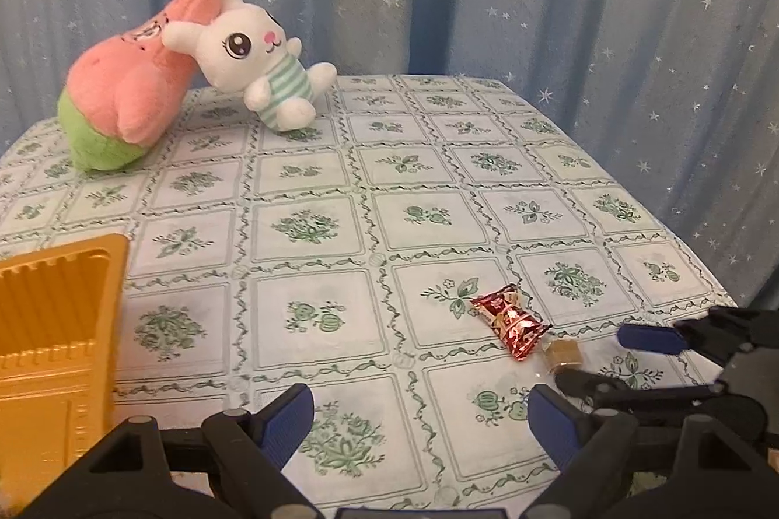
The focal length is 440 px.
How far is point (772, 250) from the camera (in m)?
0.886
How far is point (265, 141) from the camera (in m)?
0.427
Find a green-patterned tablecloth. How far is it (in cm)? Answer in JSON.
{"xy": [317, 279], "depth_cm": 29.8}
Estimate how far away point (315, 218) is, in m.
0.342
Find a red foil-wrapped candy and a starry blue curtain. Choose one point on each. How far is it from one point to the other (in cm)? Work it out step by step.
Red foil-wrapped candy: at (511, 322), depth ≈ 27.8 cm
Starry blue curtain: at (667, 63), depth ≈ 63.6 cm
Offset across the image ≈ 59.1 cm
Depth offset = 63.6 - 27.8 = 35.8 cm
Distance = √(offset across the image² + depth offset²) = √(59.1² + 35.8²) = 69.1 cm
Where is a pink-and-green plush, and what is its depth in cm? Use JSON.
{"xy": [125, 98], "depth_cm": 29.8}
